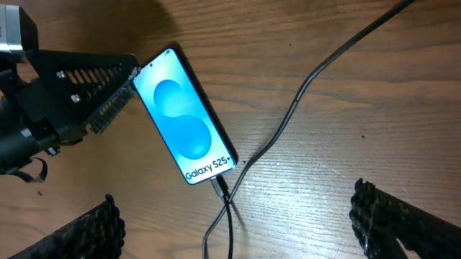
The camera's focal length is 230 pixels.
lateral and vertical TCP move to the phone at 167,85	2.9 inches left / 0.1 inches up
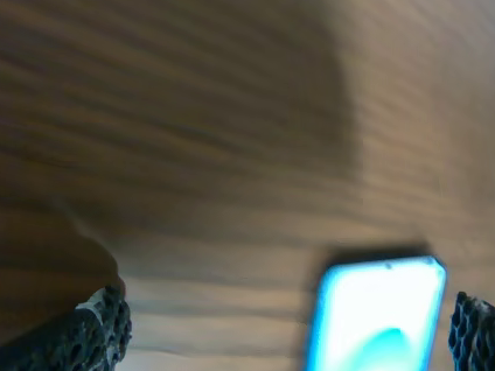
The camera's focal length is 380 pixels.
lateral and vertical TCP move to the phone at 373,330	1.3 inches right / 1.9 inches down
